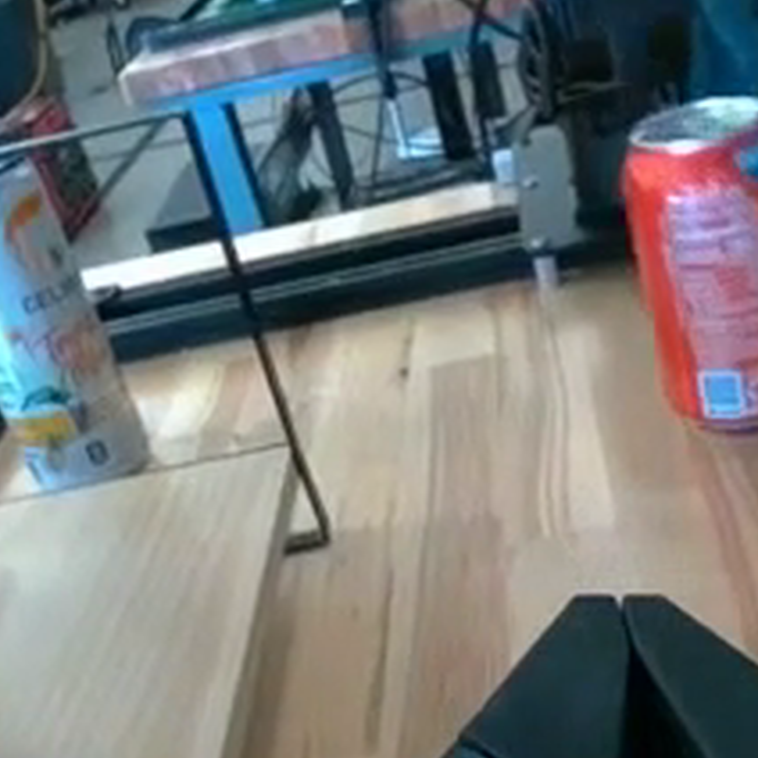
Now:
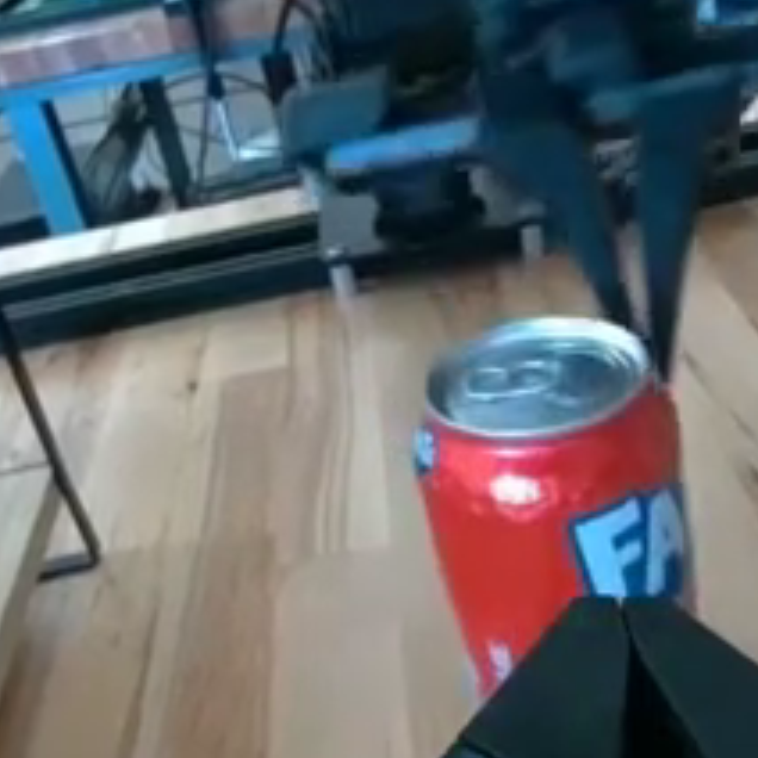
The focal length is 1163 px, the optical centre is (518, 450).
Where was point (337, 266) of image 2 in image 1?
[540, 257]
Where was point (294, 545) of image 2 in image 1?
[519, 527]
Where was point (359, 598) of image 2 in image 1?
[589, 580]
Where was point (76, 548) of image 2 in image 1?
[311, 526]
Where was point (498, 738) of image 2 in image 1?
on the gripper
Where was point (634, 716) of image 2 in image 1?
on the gripper
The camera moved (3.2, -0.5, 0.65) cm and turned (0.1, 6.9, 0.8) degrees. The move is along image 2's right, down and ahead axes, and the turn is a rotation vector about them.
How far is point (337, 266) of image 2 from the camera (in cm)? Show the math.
In image 1: (540, 257)
Lens distortion: small
With the camera's turn undone = (540, 257) rotated by (-0.1, -6.9, -0.8) degrees = (397, 259)
Disparity in x = 397 − 337 = 60 px
Pixels from centre = 397 − 518 = -121 px
Depth = (focal length × move right − pixels from centre × move ahead) / disparity = (1163 × 3.2 − (-121) × 0.65) / 60 = (3721.6 − (-78.65)) / 60 = 3800.25 / 60 = 63.3 cm
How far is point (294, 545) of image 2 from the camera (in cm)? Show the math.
In image 1: (519, 527)
Lens distortion: small
With the camera's turn undone = (519, 527) rotated by (-0.1, -6.9, -0.8) degrees = (379, 531)
Disparity in x = 379 − 294 = 85 px
Pixels from centre = 379 − 518 = -139 px
Depth = (focal length × move right − pixels from centre × move ahead) / disparity = (1163 × 3.2 − (-139) × 0.65) / 85 = (3721.6 − (-90.35)) / 85 = 3811.95 / 85 = 44.8 cm
